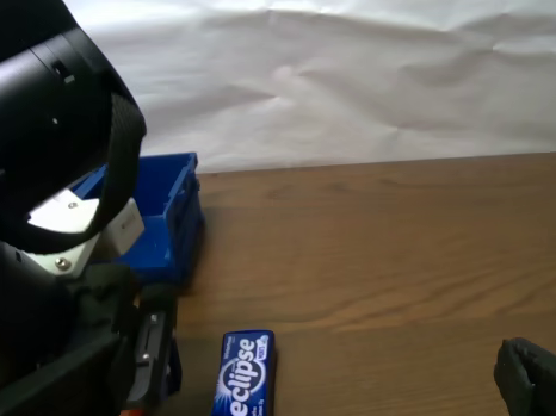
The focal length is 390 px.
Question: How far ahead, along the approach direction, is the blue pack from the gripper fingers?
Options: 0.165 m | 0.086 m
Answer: 0.086 m

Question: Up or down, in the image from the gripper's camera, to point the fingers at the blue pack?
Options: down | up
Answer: down

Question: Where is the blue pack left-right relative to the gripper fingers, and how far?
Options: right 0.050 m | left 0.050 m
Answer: left 0.050 m

